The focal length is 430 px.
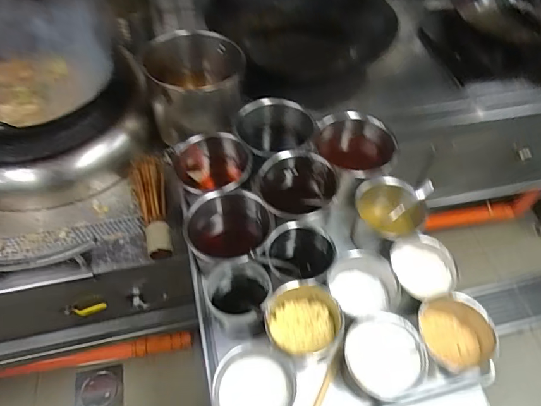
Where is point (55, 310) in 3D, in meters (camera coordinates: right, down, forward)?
(-0.494, 0.247, 1.010)

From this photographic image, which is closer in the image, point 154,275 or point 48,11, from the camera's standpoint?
point 154,275

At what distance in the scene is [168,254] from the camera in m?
0.85

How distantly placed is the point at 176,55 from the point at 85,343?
78.5 cm

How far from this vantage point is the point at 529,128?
125.8 centimetres

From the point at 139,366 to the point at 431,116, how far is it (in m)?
1.25

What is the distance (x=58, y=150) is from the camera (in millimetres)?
985

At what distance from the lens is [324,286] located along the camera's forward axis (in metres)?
0.71

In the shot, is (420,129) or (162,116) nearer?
(162,116)

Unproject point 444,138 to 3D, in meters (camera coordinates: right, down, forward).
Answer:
(0.509, -0.187, 1.238)

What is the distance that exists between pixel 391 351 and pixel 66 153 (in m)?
0.81

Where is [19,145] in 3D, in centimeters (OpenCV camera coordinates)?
(-54.2, -12.5, 94.9)

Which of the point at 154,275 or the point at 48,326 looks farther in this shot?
the point at 48,326

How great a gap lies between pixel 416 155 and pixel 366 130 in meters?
0.44

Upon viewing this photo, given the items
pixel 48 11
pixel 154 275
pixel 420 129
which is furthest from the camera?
pixel 420 129

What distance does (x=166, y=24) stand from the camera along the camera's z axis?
61.40 inches

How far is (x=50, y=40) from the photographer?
1.08 m

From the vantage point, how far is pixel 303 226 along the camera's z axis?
31.12 inches

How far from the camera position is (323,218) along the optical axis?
78.6cm

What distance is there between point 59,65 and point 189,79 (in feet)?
1.04

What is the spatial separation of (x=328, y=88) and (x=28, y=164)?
77.5 centimetres

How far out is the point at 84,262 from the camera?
87.0 cm

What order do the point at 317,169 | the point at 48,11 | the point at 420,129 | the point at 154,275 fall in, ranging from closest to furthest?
the point at 317,169 → the point at 154,275 → the point at 48,11 → the point at 420,129
